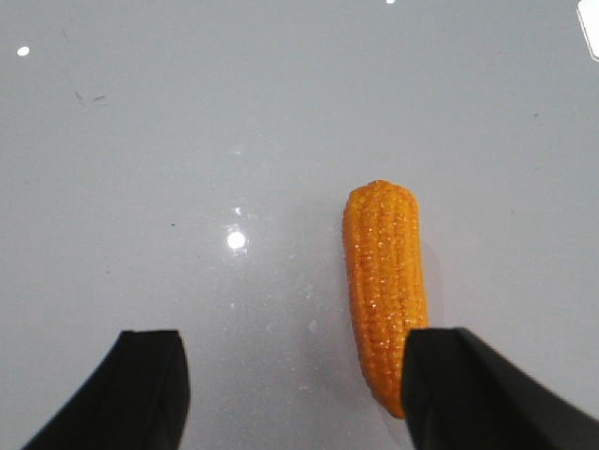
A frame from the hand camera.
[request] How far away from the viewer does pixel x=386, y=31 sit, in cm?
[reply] 45.4 centimetres.
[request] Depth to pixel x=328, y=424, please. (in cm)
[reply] 29.8 centimetres.
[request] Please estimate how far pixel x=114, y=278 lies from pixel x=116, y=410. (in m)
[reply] 0.294 metres.
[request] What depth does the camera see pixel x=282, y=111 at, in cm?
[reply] 42.3 centimetres.
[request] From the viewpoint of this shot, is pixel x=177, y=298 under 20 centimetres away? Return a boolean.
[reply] False
